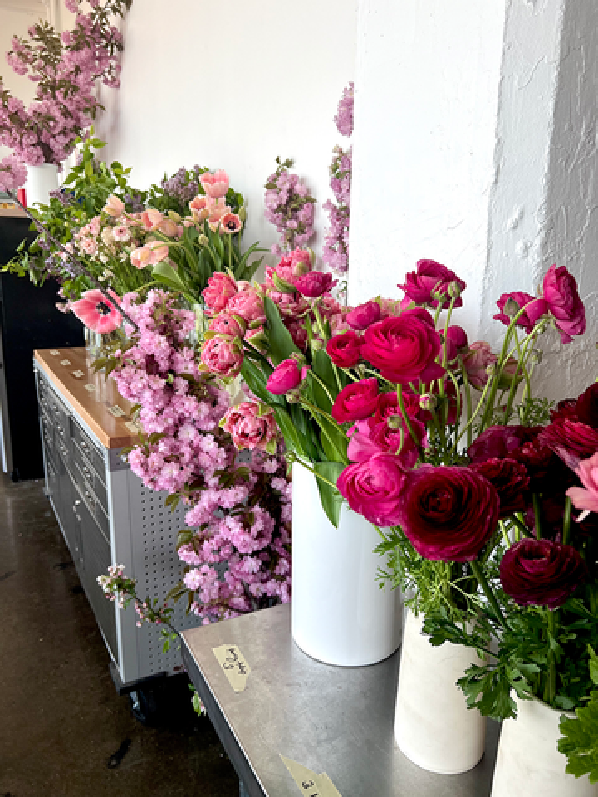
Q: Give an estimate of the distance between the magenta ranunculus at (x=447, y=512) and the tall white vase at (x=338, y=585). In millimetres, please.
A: 368 mm
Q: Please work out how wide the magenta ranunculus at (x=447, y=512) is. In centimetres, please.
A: 8.2 cm
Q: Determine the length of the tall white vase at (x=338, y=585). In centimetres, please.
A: 24.9 cm
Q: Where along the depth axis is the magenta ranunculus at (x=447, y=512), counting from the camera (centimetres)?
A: 69.3 cm
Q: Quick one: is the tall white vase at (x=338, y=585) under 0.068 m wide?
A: No
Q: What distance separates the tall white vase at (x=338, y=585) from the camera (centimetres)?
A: 103.0 cm
